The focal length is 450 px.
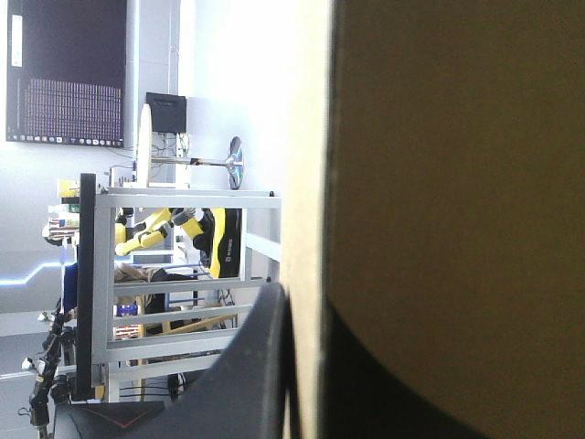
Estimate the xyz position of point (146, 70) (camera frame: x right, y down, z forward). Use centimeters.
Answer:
(-135.0, -120.1, 432.3)

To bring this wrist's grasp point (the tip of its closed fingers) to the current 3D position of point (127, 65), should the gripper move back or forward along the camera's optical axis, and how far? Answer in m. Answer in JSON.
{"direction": "forward", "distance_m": 4.178}

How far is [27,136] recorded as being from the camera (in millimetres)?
4110

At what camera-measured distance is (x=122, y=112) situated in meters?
4.305

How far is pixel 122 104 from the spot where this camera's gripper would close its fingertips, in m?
4.562

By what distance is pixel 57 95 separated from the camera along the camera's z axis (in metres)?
4.158

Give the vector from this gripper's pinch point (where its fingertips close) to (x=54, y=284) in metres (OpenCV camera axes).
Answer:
(-2.147, 0.774, 4.060)

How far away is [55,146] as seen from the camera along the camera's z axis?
4171 millimetres

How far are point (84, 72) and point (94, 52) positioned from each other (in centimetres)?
20.9

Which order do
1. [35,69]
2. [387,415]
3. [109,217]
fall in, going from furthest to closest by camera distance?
[35,69]
[109,217]
[387,415]

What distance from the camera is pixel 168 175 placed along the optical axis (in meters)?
4.041

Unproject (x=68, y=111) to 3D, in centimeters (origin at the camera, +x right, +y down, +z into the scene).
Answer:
(-202.6, -79.0, 418.9)

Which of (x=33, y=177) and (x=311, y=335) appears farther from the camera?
(x=33, y=177)

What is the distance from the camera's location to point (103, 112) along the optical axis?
14.005ft

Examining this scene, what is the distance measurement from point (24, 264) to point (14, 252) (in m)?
0.136

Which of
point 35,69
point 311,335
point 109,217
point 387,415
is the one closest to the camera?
point 387,415

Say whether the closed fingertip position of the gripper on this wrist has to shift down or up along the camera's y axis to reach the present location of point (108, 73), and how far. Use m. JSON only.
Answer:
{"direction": "up", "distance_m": 1.188}

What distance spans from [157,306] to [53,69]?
8.314 ft

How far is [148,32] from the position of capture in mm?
4319

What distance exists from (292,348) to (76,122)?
4.613 m

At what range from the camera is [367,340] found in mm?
91

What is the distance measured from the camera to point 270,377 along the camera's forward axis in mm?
75

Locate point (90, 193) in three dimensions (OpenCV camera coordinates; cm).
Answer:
(-71.8, -1.3, 165.2)

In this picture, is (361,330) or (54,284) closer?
(361,330)

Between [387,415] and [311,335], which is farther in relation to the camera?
[311,335]

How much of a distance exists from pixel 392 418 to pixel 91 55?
4.739 meters

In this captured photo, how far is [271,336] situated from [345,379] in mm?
20
